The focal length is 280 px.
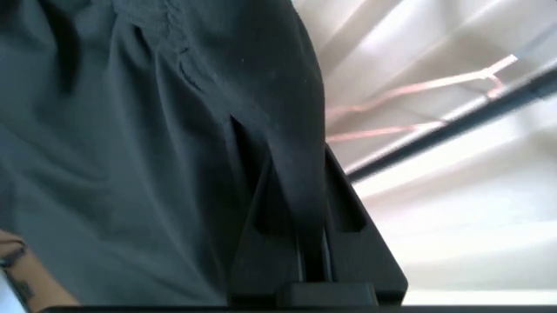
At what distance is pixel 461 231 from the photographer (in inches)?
22.92

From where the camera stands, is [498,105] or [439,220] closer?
[498,105]

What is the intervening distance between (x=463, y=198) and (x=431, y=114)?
0.19 metres

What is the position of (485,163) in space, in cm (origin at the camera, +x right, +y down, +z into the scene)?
(38.9, 1.2, 51.1)

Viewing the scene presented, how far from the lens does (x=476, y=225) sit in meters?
0.56

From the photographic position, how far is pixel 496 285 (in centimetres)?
57.5

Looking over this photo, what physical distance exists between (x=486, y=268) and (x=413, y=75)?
0.43m

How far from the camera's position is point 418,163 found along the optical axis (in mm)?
598

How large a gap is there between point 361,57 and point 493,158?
1.014 ft

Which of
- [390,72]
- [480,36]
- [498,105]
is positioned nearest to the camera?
[498,105]

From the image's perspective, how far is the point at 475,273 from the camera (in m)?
0.60

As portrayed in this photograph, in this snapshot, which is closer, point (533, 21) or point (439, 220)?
point (533, 21)

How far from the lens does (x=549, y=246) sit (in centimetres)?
48.8

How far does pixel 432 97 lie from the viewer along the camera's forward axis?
1.697ft

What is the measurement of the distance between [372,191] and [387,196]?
4.0 cm

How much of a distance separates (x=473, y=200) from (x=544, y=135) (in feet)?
0.54

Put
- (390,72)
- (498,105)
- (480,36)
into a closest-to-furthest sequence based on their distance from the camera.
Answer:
(498,105) → (480,36) → (390,72)

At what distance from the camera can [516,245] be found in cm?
52.3

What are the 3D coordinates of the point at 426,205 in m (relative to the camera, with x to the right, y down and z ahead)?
(0.335, 0.110, 0.619)

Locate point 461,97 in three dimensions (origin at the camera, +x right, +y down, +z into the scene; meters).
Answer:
(0.327, -0.103, 0.484)

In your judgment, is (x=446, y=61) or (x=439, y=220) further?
(x=439, y=220)

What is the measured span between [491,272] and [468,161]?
0.827 feet

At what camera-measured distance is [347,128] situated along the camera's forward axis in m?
0.66
